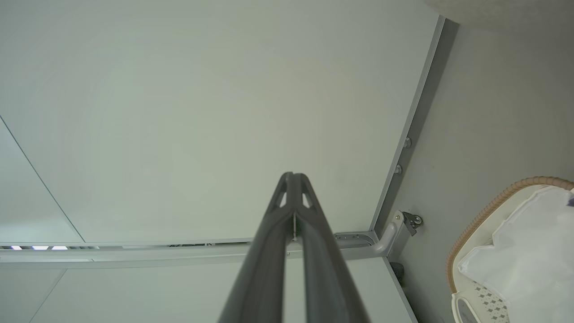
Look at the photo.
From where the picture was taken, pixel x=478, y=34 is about 492mm away.
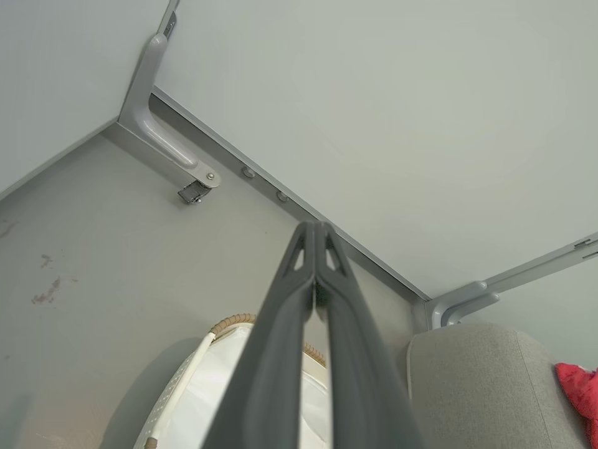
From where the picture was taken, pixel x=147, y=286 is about 505mm away.
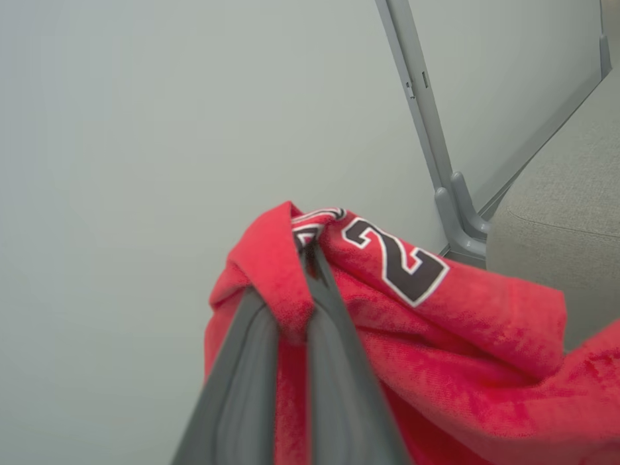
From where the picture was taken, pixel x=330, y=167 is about 605mm away.
